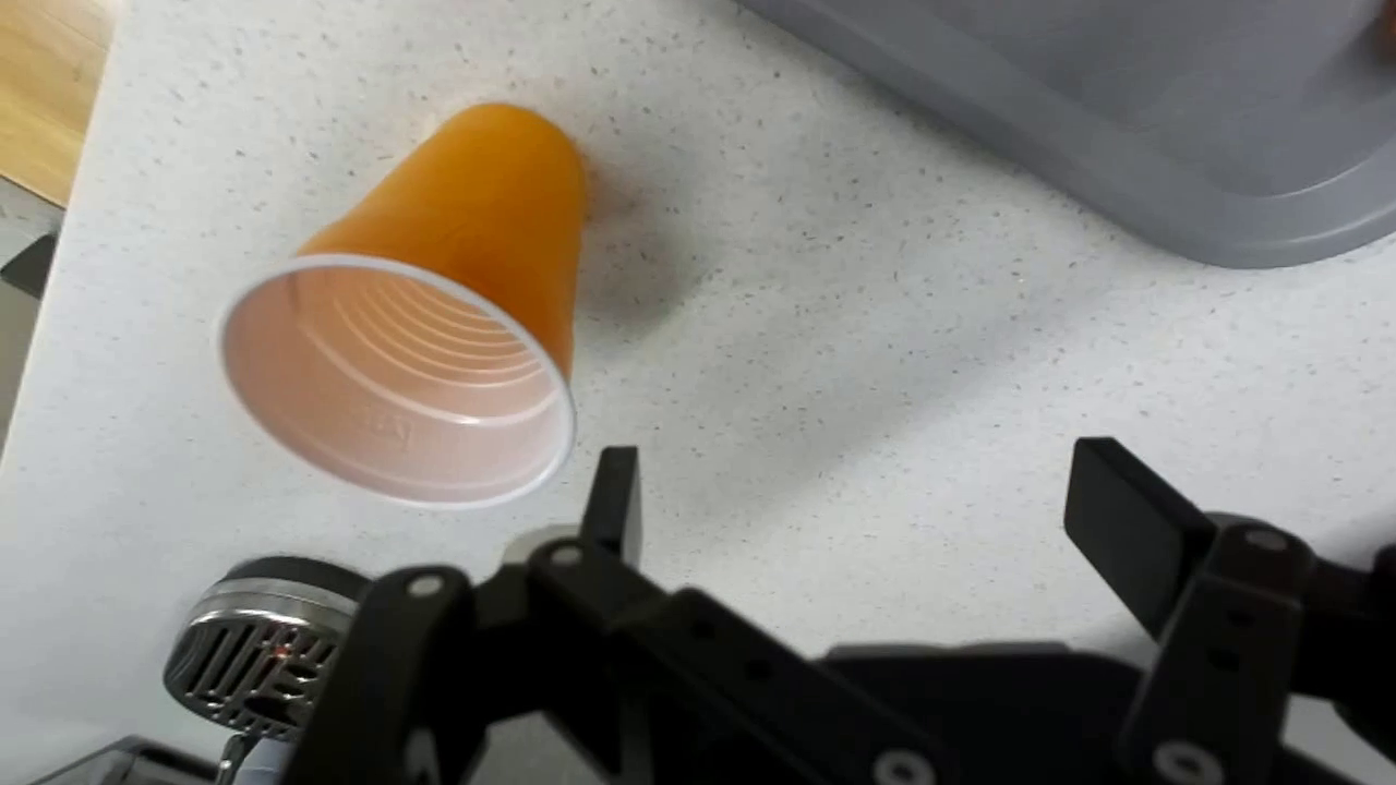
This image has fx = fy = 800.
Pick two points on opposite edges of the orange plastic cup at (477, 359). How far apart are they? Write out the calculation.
True size: about 8.5 cm
Endpoints: (352, 208), (562, 462)
Size in pixels = sqrt((562 - 352)^2 + (462 - 208)^2) = 330 px
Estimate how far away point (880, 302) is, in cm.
32.1
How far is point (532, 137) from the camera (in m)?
0.264
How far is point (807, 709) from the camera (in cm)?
7.7
